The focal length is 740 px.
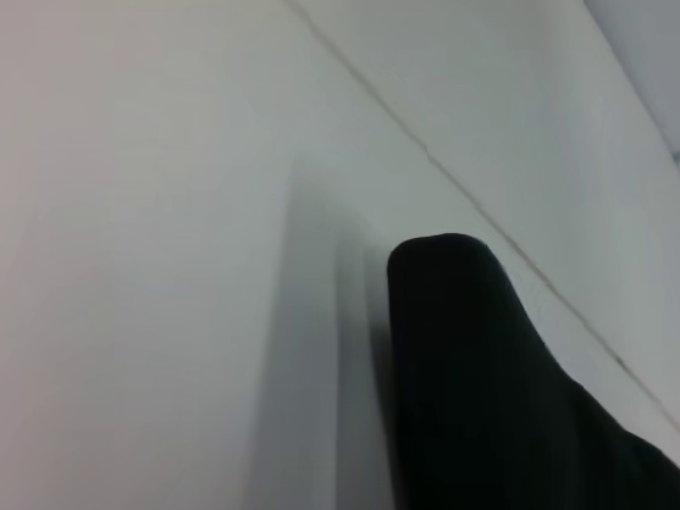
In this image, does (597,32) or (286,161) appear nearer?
(286,161)

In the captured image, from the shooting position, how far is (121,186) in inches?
7.03

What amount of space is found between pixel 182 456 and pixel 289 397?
4.3cm

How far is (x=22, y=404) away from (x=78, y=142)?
0.212 feet

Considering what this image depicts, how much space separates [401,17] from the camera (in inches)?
14.98

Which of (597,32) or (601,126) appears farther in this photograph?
(597,32)

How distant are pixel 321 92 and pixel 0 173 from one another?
0.149 meters

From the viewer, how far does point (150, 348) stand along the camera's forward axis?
0.167 m

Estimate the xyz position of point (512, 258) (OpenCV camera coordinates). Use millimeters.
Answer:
(88, 2, 379)

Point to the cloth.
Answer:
[496,437]

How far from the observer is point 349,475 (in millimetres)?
206

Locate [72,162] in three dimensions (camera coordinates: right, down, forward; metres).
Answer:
(-0.060, -0.021, 0.169)

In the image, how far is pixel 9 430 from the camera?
13.4 cm

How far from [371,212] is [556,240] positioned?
211 millimetres

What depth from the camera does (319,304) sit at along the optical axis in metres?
0.226

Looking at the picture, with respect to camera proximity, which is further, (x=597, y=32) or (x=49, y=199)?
(x=597, y=32)

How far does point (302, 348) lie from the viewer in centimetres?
21.1

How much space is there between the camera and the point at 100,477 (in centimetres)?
14.4
